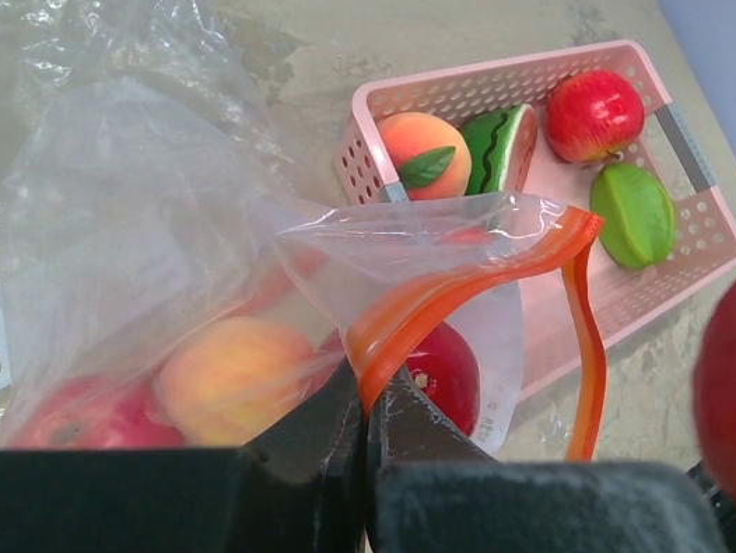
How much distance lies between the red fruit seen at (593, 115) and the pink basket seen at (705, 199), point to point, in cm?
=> Estimated: 12.2 cm.
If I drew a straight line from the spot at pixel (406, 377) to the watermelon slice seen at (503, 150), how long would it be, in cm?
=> That's roughly 30.1 cm.
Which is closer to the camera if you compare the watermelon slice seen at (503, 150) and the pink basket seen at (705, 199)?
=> Should be the watermelon slice.
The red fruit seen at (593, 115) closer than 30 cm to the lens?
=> No
